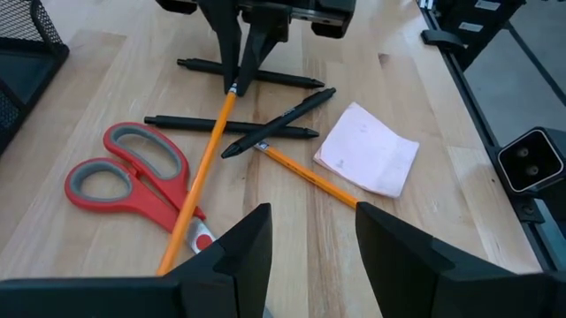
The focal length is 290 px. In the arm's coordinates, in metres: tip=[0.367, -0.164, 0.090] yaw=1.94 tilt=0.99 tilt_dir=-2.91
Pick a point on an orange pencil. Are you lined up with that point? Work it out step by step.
Orange pencil: pixel (189, 204)
Spot straight below the gripper: (273, 274)
Gap right in the picture ≈ -0.058 m
Gap up in the picture ≈ 0.039 m
Picture right, in the arm's axes = (cos(yaw), sin(yaw)) = (cos(1.94), sin(1.94)) = (-0.361, 0.933)
Picture up, in the arm's axes = (-sin(yaw), cos(yaw)) = (-0.933, -0.361)
Move = gap right · picture right + gap up · picture up = -0.058 · (-0.361, 0.933) + 0.039 · (-0.933, -0.361) = (-0.015, -0.068) m
Target = tip + move = (0.367, -0.164) + (-0.015, -0.068) = (0.352, -0.232) m
Distance to move = √((-0.015)² + (-0.068)²) = 0.070 m
Lined up (within 0.02 m)? 0.070 ≥ 0.02, so no
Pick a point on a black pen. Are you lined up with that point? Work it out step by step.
Black pen: pixel (319, 97)
Spot straight below the gripper: (273, 274)
Gap right in the picture ≈ 0.039 m
Gap up in the picture ≈ 0.159 m
Picture right, in the arm's axes = (cos(yaw), sin(yaw)) = (cos(1.94), sin(1.94)) = (-0.361, 0.933)
Picture up, in the arm's axes = (-sin(yaw), cos(yaw)) = (-0.933, -0.361)
Move = gap right · picture right + gap up · picture up = 0.039 · (-0.361, 0.933) + 0.159 · (-0.933, -0.361) = (-0.162, -0.021) m
Target = tip + move = (0.367, -0.164) + (-0.162, -0.021) = (0.205, -0.185) m
Distance to move = √((-0.162)² + (-0.021)²) = 0.163 m
Lined up (within 0.02 m)? 0.163 ≥ 0.02, so no
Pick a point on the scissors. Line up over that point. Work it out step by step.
Scissors: pixel (140, 201)
Spot straight below the gripper: (273, 274)
Gap right in the picture ≈ -0.091 m
Gap up in the picture ≈ 0.040 m
Picture right, in the arm's axes = (cos(yaw), sin(yaw)) = (cos(1.94), sin(1.94)) = (-0.361, 0.933)
Picture up, in the arm's axes = (-sin(yaw), cos(yaw)) = (-0.933, -0.361)
Move = gap right · picture right + gap up · picture up = -0.091 · (-0.361, 0.933) + 0.040 · (-0.933, -0.361) = (-0.004, -0.099) m
Target = tip + move = (0.367, -0.164) + (-0.004, -0.099) = (0.363, -0.263) m
Distance to move = √((-0.004)² + (-0.099)²) = 0.099 m
Lined up to begin with (within 0.02 m)? 0.099 ≥ 0.02, so no
